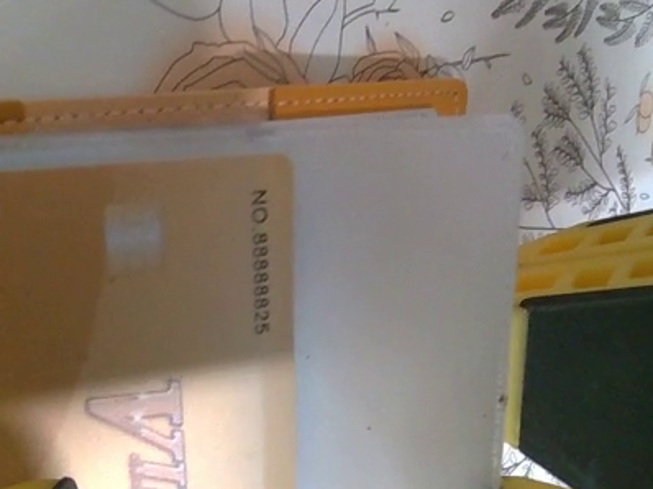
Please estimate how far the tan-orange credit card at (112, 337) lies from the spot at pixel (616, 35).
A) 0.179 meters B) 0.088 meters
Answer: A
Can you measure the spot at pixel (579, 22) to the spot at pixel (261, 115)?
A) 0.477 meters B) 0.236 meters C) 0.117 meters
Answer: C
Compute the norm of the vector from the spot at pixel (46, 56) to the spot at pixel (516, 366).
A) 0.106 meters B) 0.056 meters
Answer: A
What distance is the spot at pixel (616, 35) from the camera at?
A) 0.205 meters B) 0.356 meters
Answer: A
